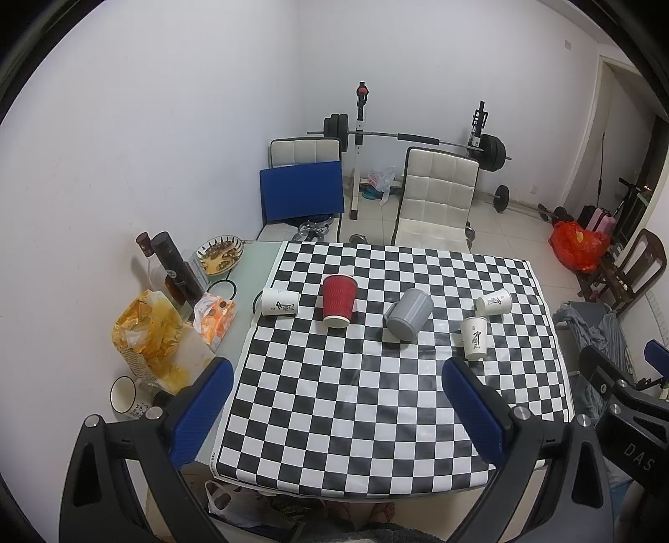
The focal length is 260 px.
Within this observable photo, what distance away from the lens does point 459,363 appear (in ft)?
0.347

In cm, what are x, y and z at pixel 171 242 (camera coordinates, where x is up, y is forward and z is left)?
(9.4, 49.8, 37.6)

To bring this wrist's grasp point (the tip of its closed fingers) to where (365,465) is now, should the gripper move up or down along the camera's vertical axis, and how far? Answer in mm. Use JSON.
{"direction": "down", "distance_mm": 328}

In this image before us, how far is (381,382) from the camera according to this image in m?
0.535

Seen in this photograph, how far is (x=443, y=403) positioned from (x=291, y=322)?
1.374 feet

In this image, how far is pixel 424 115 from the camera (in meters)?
1.872

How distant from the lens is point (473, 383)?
0.298ft

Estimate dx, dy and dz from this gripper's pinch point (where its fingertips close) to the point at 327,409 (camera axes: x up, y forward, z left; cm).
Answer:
(-23.2, 36.7, 1.8)

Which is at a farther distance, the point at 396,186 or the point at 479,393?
the point at 396,186

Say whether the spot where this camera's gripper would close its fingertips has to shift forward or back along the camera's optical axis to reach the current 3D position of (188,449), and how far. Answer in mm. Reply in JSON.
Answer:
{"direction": "back", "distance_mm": 62}

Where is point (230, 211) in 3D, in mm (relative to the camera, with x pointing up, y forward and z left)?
(311, 1010, 453)

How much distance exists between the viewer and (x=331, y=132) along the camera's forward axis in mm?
1714

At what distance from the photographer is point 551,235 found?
2069 mm

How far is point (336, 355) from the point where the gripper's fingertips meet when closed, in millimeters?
470

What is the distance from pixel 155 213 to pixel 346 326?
1.990 feet

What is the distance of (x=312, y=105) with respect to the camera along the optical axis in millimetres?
1915

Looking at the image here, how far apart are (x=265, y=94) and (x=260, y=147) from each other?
1.107 ft

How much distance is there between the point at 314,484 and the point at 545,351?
27.31 inches

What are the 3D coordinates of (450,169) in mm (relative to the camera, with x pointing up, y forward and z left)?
(602, 1163, -603)

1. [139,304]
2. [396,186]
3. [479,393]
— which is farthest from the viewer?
[396,186]

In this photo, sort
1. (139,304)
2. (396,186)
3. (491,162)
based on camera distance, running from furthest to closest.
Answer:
(396,186) > (491,162) > (139,304)

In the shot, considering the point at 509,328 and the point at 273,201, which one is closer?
the point at 509,328

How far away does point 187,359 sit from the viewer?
1.499 ft

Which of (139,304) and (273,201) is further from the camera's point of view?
(273,201)

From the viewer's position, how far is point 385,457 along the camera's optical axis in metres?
0.425

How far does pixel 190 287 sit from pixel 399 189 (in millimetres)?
2223

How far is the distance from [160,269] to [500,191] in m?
2.876
